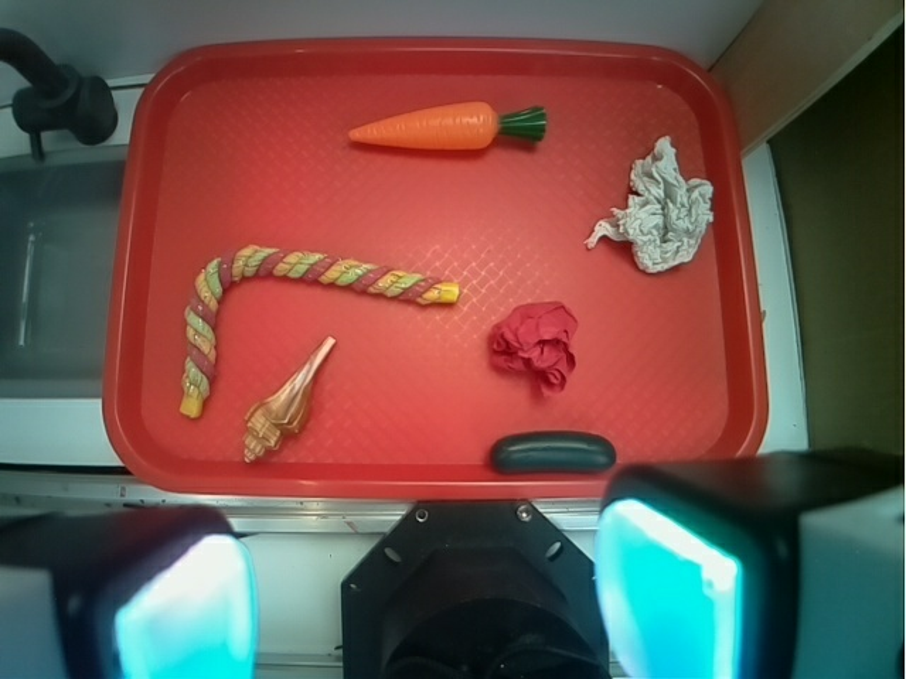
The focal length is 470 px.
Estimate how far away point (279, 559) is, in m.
0.28
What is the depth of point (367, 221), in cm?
30.2
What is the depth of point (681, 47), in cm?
31.0
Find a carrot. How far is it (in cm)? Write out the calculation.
Location: (467, 126)
Endpoints: (365, 125), (545, 125)
Apparent span = 545 - 365 = 180 px
True span ~ 11.6 cm
Distance from the camera = focal length * true span / apparent span = 470 * 11.6 / 180 = 30.3 cm
